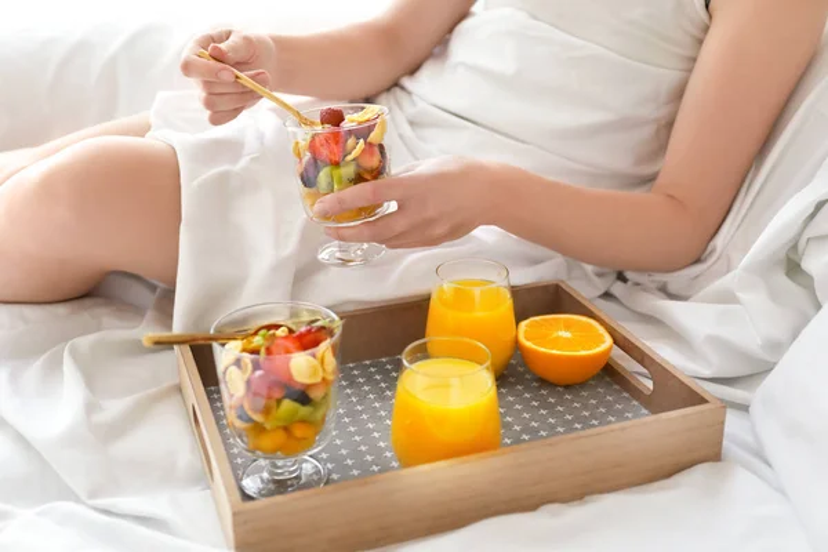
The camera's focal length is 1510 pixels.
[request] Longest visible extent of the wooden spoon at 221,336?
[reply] 147mm.
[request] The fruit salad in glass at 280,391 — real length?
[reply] 137mm.
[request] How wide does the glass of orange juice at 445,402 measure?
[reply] 78mm.
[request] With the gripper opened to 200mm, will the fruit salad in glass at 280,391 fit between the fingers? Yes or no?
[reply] Yes.
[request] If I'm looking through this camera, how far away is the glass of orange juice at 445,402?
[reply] 1109mm.
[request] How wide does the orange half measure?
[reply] 78mm.
